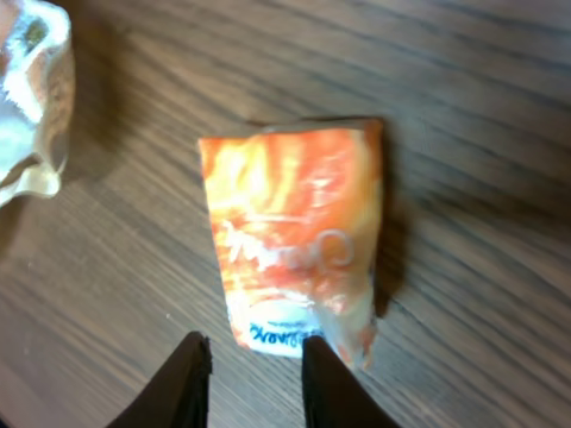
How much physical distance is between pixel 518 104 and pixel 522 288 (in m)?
0.053

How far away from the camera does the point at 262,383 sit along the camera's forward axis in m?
0.174

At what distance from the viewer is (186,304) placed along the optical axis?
180mm

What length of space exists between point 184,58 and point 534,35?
10.8 cm

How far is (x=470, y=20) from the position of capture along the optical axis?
0.332 feet

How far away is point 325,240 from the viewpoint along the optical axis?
0.369 ft

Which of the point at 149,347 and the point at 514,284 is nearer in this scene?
the point at 514,284

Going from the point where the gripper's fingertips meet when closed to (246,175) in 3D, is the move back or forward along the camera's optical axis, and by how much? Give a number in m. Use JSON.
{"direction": "forward", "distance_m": 0.019}

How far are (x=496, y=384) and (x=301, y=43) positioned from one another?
0.413 feet

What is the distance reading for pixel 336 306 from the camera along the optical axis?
4.56 inches

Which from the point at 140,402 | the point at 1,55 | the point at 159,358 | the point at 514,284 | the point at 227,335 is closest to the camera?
the point at 140,402

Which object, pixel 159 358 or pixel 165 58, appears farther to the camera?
pixel 159 358

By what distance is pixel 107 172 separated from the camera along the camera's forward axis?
6.96 inches

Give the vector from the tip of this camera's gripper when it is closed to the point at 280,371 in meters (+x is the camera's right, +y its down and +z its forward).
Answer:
(0.003, 0.034, 0.072)

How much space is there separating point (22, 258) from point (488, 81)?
26.4 centimetres

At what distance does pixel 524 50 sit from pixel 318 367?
9.1cm

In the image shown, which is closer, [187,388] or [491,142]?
[187,388]

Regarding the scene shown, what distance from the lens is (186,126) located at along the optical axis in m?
0.149

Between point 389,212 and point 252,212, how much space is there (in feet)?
0.145

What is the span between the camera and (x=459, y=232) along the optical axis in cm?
11.8

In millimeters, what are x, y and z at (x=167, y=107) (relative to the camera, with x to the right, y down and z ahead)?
(-47, -42, 151)

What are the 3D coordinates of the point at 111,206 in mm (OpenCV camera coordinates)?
(-85, -4, 182)

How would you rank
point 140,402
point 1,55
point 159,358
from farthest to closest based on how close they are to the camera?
point 159,358
point 1,55
point 140,402

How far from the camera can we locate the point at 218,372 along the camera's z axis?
18.5cm

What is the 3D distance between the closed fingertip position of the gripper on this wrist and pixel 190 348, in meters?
0.023

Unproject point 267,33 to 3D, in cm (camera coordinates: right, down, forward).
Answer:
(-0.6, -5.9, 12.5)

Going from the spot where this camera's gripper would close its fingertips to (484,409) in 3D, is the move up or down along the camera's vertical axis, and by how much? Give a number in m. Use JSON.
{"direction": "down", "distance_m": 0.031}
